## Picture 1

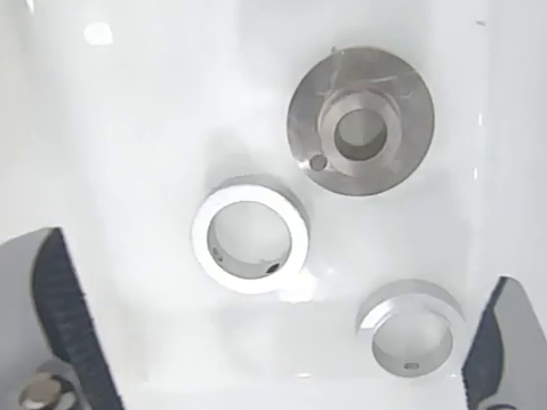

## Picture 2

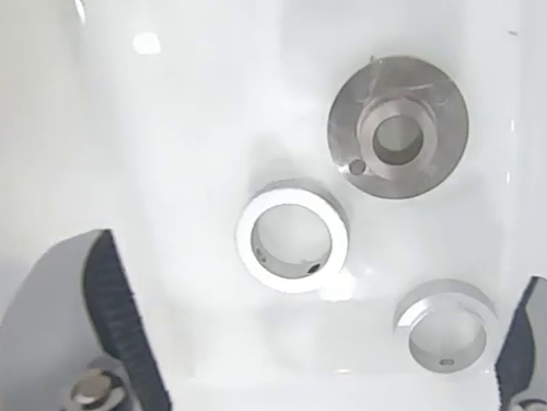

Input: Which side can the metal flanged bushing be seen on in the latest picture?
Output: Right.
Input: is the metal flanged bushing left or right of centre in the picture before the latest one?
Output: Right.
